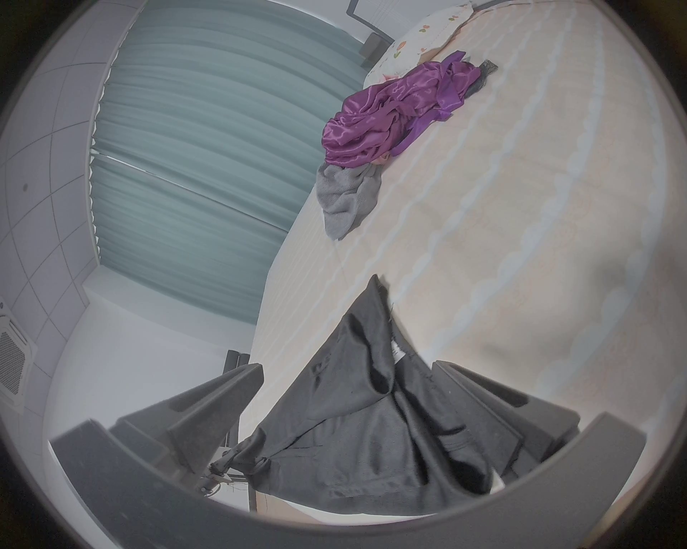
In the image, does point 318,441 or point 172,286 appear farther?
point 172,286

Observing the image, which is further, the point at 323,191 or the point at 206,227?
the point at 206,227

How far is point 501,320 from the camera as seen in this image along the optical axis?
104 millimetres

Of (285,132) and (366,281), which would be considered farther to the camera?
(285,132)

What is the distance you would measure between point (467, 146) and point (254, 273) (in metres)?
2.122

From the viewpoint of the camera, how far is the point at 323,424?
0.681ft

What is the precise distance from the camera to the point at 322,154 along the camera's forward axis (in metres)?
1.290

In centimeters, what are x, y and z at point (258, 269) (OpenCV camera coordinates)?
(-92.5, -6.0, 192.5)

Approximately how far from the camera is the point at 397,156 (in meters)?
0.317

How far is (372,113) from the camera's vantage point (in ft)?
0.825

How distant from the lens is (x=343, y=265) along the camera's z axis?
34.8cm

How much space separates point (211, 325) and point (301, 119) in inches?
100.83

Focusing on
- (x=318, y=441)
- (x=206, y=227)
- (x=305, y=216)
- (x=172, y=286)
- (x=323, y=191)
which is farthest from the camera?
(x=172, y=286)

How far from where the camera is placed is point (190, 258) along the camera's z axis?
1.686m

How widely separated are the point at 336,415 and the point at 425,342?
14.3 cm

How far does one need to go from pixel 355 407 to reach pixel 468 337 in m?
0.132

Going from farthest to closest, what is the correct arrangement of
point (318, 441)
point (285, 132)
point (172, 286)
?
1. point (172, 286)
2. point (285, 132)
3. point (318, 441)

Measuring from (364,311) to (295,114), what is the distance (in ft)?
5.056

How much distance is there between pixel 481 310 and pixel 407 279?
0.090 metres

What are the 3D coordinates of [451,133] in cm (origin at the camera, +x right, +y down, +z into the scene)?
(15.6, -20.3, 20.3)

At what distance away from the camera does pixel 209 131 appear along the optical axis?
1.010 meters

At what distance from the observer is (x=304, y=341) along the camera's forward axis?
0.381 metres

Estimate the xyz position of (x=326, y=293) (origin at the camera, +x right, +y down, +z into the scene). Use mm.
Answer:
(-34, 37, 371)
